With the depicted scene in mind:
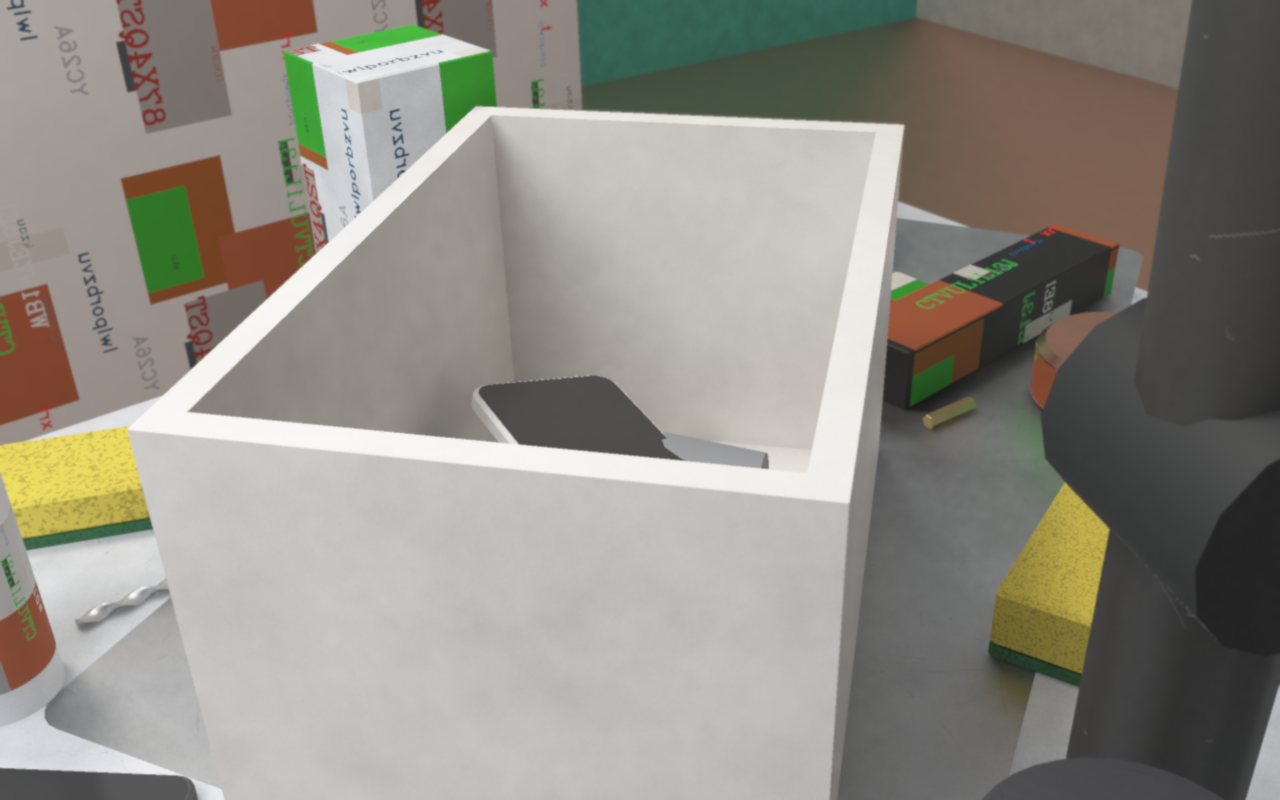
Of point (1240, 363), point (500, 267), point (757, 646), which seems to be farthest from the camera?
point (500, 267)

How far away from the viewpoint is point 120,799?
0.456 m

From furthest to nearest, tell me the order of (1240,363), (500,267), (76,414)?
1. (76,414)
2. (500,267)
3. (1240,363)

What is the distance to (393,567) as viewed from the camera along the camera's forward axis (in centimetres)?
36.4

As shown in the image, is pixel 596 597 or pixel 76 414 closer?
pixel 596 597

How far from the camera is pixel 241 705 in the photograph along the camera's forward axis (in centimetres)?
40.8

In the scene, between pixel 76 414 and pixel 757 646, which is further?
pixel 76 414

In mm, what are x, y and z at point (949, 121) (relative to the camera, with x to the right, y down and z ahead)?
(968, -871, 4038)

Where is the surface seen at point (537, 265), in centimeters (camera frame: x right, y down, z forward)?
(-5.0, -6.6, 63.5)

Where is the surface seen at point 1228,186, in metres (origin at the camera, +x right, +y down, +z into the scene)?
(0.121, -0.044, 0.265)

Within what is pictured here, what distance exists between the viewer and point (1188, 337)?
286 millimetres

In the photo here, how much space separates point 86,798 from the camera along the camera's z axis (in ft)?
1.500

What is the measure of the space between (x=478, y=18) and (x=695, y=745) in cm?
90.9

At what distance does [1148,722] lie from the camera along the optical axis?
0.335 meters

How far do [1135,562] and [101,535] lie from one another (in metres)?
0.473

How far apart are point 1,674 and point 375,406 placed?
0.174 metres

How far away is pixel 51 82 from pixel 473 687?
0.758 m

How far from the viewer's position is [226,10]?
1.010 meters

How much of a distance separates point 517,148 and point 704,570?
32.1cm

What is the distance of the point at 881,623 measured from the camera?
0.540 m

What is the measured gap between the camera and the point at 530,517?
0.345 meters

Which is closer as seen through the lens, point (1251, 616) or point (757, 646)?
point (1251, 616)

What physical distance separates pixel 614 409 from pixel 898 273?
13.61 inches
